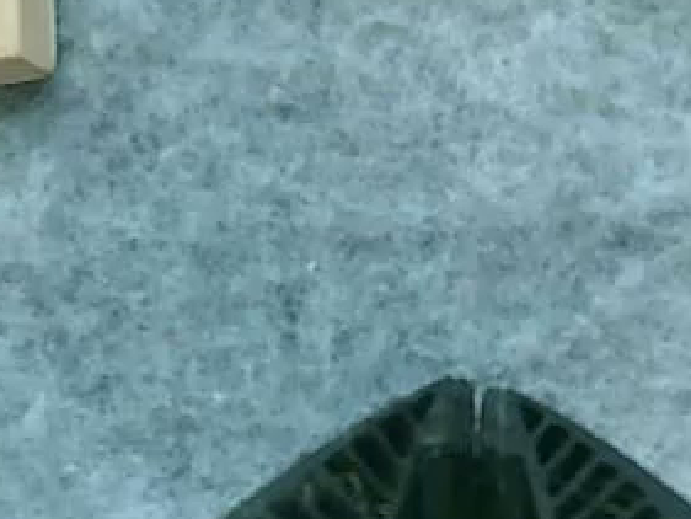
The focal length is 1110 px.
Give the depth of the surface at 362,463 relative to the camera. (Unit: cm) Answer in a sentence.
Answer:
The distance between the lens and the surface at 362,463 is 11.3 cm.
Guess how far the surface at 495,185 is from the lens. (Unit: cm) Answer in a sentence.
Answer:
By my estimate, the surface at 495,185 is 14.2 cm from the camera.
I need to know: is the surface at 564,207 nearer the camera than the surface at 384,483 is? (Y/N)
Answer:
N
